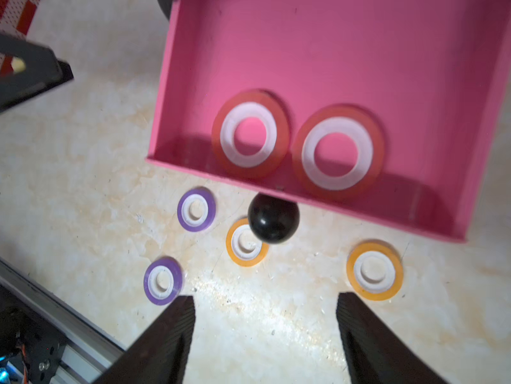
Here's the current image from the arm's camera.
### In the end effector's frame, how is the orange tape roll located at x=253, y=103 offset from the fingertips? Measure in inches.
It's 0.3 inches left, 2.8 inches up and 3.7 inches forward.

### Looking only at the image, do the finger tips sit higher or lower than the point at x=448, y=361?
In the image, the finger tips appear higher than the point at x=448, y=361.

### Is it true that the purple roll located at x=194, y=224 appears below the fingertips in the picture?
No.

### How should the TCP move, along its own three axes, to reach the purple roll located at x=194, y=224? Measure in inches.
In the gripper frame, the offset from the fingertips to the purple roll located at x=194, y=224 is 3.8 inches left, 3.3 inches down and 7.1 inches forward.

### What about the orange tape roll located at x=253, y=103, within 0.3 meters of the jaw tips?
yes

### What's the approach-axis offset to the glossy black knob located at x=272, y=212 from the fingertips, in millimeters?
Approx. 42 millimeters.

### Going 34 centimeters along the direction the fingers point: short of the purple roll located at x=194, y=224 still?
no

